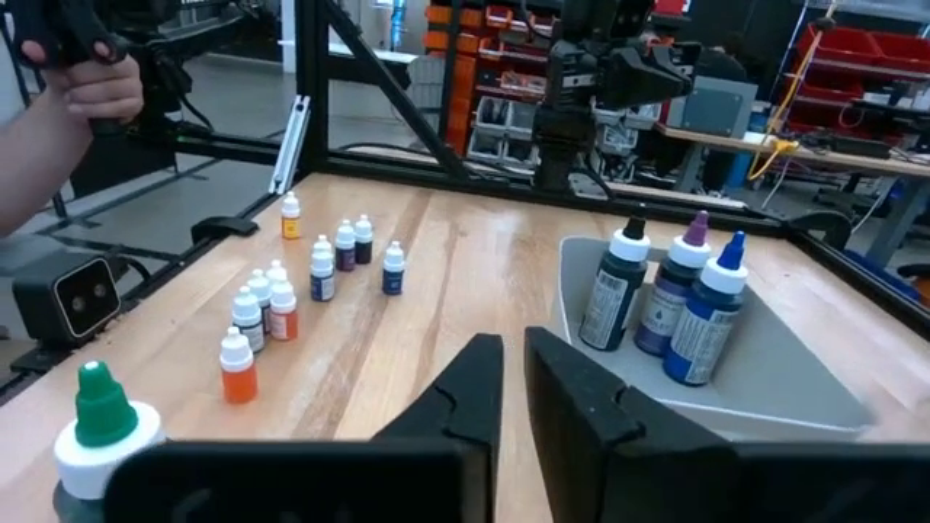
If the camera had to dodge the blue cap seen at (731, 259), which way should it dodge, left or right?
Left

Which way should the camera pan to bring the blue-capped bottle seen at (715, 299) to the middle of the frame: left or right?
Right

